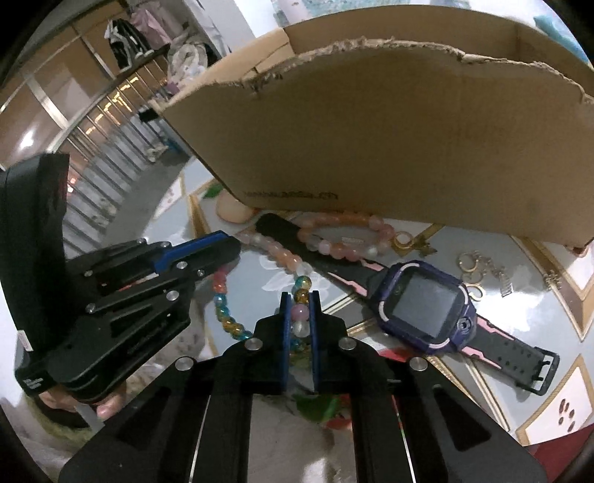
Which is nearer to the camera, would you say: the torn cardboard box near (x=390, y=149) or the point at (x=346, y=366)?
point at (x=346, y=366)
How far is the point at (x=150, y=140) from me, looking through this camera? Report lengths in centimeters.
186.0
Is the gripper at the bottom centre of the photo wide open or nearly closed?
Nearly closed
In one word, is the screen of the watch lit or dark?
Dark
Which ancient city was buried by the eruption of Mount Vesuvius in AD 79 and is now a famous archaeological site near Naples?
Pompeii
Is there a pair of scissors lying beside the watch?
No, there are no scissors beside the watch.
